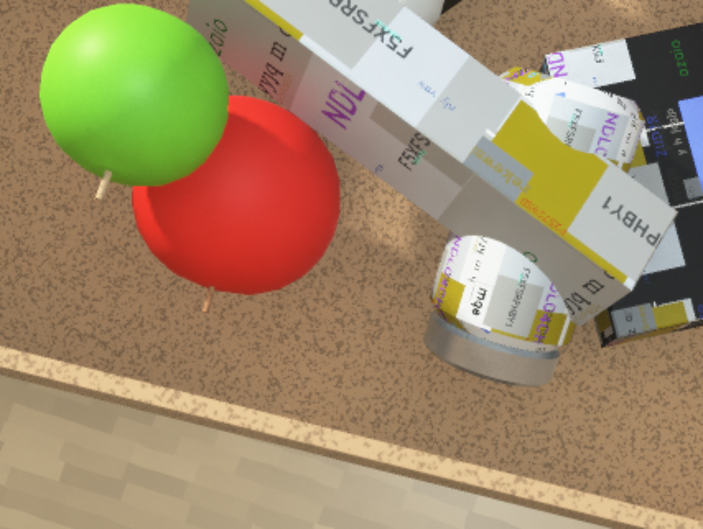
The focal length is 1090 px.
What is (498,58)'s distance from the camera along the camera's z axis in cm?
50.1

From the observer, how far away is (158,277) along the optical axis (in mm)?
485

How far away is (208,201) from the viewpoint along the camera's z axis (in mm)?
395

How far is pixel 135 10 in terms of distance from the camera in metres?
0.357

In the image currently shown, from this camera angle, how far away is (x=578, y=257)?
0.389 metres

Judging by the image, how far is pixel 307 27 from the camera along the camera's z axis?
0.389 m

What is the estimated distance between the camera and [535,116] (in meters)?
0.401

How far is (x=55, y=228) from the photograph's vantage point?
491 millimetres

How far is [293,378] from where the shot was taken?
47.4cm
